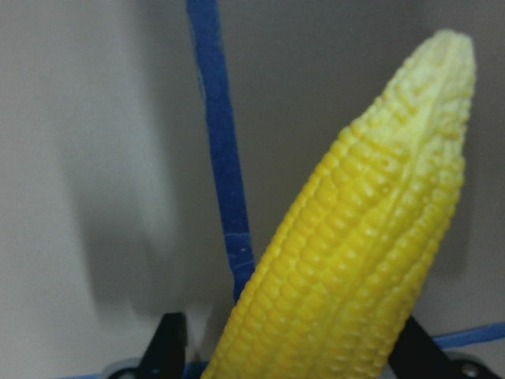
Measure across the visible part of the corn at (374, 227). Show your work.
Physical size ≈ 4.3 cm
Endpoints: (301, 191), (434, 257)
Size in the image = √((434 - 301)² + (257 - 191)²) = 148 px
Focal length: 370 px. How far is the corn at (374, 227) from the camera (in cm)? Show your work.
Depth = focal length × physical size / size in the image = 370 × 4.3 / 148 = 10.8 cm
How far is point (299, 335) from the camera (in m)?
0.11
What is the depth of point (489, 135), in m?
0.14
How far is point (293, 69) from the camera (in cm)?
13.2
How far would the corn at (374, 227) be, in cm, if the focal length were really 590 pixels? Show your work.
Depth = focal length × physical size / size in the image = 590 × 4.3 / 148 = 17.1 cm
